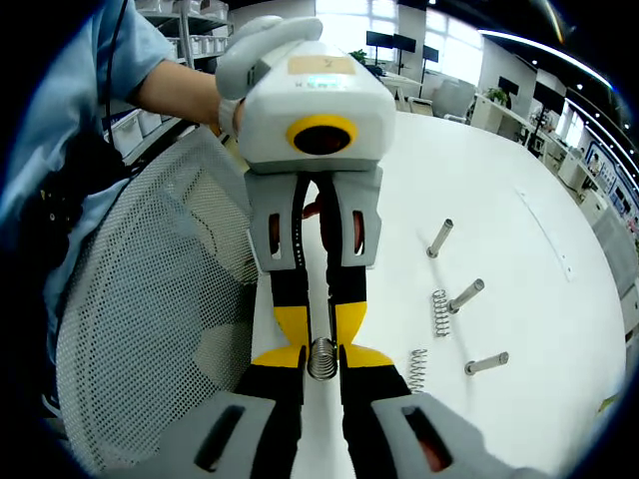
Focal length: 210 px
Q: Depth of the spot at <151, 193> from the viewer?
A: Close to 16.1cm.
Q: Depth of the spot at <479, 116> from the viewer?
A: Close to 227.3cm.
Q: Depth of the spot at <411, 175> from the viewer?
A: Close to 36.0cm.
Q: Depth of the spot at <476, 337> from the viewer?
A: Close to 17.8cm.
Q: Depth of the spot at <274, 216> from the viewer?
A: Close to 12.2cm.
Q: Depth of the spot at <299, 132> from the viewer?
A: Close to 6.9cm.
